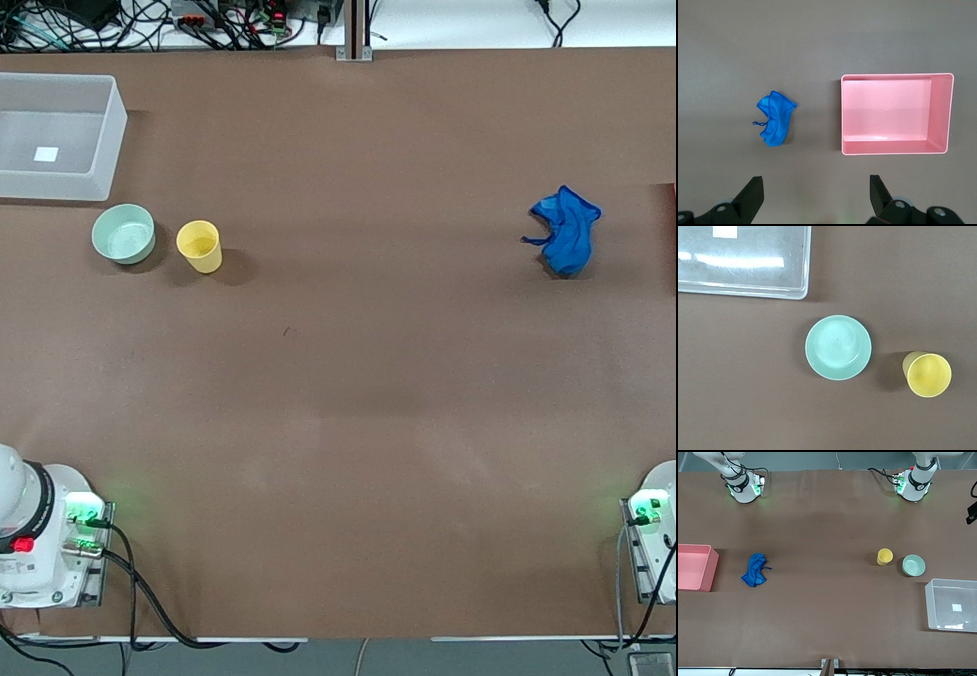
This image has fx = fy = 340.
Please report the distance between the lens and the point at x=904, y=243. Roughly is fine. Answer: About 0.63 m.
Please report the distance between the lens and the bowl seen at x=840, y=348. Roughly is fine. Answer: About 0.65 m.
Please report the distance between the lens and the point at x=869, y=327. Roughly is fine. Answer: About 0.65 m.
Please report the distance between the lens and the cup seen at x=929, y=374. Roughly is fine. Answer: About 0.63 m.
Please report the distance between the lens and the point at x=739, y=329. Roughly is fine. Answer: About 0.65 m.
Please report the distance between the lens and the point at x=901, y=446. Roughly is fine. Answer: About 0.68 m.
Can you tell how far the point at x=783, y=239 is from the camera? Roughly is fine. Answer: About 0.62 m.
